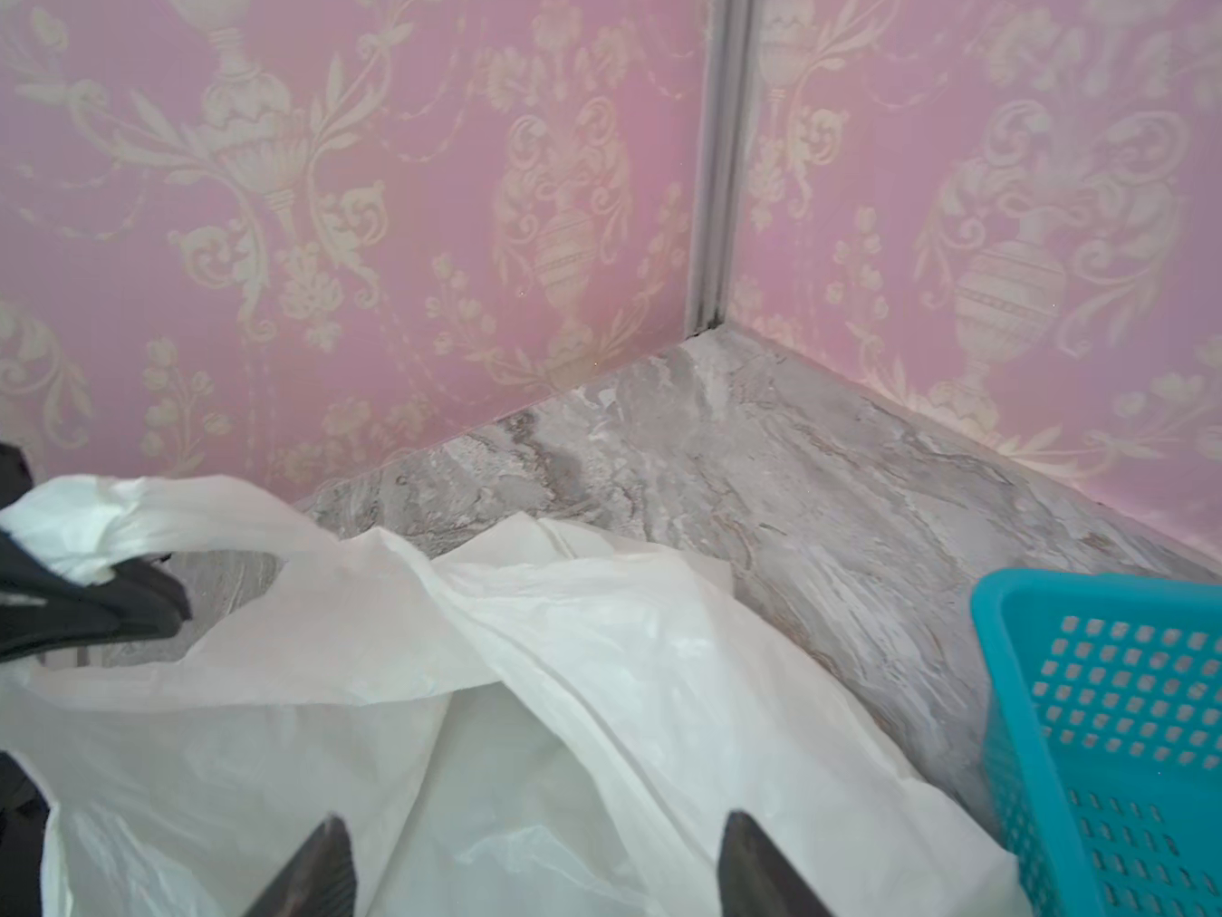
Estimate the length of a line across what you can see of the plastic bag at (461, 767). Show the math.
Actual size ≈ 31.5 cm
Endpoints: (25, 767), (910, 767)
Size in the image = 910 − 25 = 885 px
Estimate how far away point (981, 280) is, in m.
0.53
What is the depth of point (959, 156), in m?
0.51
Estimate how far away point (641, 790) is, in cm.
19.1
